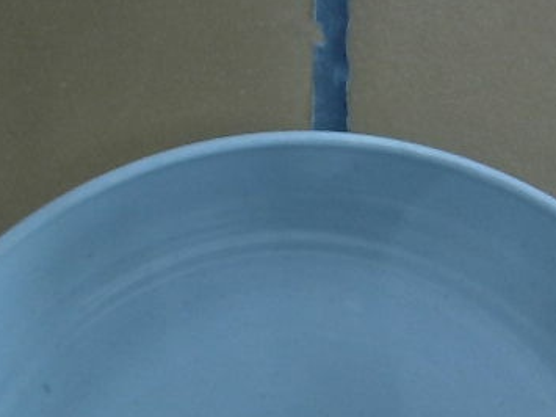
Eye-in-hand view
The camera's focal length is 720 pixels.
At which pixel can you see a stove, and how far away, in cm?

I'd need a view that shows the stove, and this one doesn't.

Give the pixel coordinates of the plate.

column 295, row 348

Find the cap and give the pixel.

I can't tell, because I don't see any cap.

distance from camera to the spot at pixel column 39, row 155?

18.0 cm.

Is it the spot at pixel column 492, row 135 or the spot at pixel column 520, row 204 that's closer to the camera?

The spot at pixel column 520, row 204.

